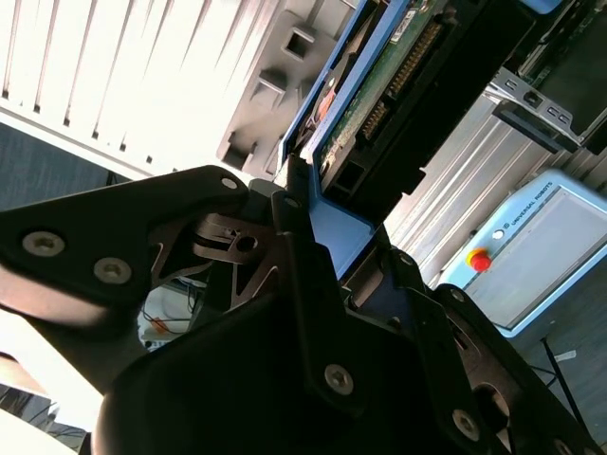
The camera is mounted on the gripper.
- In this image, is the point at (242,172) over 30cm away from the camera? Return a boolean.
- true
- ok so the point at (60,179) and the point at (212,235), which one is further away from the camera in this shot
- the point at (60,179)
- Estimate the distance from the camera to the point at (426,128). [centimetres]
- 12.0cm
